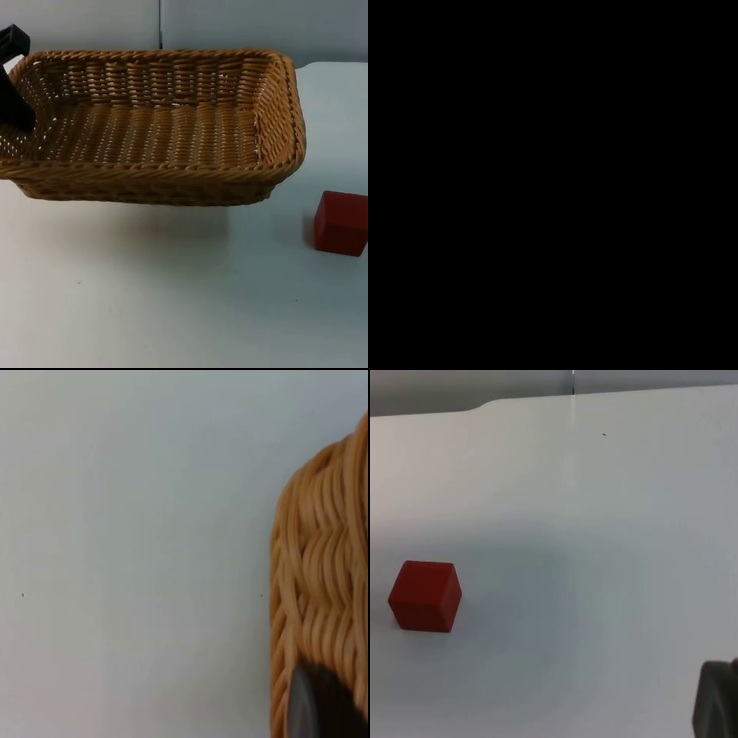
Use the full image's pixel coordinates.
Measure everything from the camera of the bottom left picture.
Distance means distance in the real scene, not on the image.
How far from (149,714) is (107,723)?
2.0 centimetres

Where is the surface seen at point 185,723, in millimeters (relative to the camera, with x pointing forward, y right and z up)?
(220, 1, -80)

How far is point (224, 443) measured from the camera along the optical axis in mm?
242

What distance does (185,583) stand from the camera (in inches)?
8.99

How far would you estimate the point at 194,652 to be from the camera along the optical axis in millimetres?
226

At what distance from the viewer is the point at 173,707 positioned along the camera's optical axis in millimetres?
219

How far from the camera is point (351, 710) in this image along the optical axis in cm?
9.8

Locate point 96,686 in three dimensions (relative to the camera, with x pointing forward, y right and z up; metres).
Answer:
(0.210, -0.039, -0.059)

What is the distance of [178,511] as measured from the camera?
0.231 m

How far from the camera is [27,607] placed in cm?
19.6

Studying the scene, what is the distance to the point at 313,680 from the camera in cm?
10.8

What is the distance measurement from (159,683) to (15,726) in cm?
6.5

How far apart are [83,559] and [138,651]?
0.166 feet

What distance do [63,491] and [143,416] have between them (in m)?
0.055
